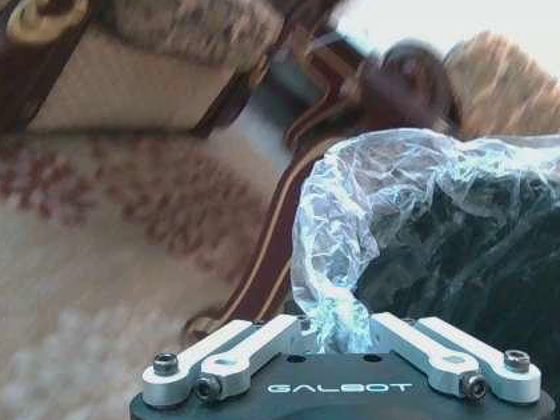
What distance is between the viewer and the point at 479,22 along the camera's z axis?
2.570 m

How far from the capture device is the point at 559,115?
88.78 inches

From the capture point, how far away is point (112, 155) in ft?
3.848

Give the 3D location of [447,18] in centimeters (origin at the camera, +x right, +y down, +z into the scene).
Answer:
(85.5, -98.2, 261.4)

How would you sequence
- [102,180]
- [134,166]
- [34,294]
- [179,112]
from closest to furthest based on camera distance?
[34,294], [102,180], [134,166], [179,112]

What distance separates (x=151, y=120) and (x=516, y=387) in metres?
1.220

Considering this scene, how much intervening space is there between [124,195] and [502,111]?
1.836m

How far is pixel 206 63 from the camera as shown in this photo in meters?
1.263

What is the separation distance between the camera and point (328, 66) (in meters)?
2.013

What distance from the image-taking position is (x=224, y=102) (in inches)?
58.93

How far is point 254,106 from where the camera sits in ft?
7.827

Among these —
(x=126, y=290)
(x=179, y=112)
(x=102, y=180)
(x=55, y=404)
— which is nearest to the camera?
(x=55, y=404)

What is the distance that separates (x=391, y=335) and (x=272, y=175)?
1.637m

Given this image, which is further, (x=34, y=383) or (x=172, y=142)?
(x=172, y=142)

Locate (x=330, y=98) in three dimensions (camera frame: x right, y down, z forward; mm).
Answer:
(195, -438, 2031)

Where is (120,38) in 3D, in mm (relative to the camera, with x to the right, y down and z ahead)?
(-285, -309, 935)

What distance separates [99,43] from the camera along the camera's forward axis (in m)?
0.900

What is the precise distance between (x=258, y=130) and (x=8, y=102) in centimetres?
135.1

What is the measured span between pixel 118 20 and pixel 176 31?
0.366 ft

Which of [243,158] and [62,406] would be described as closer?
[62,406]

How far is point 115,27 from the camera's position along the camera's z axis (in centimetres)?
89.1

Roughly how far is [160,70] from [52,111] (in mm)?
261

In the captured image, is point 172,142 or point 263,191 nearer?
point 172,142
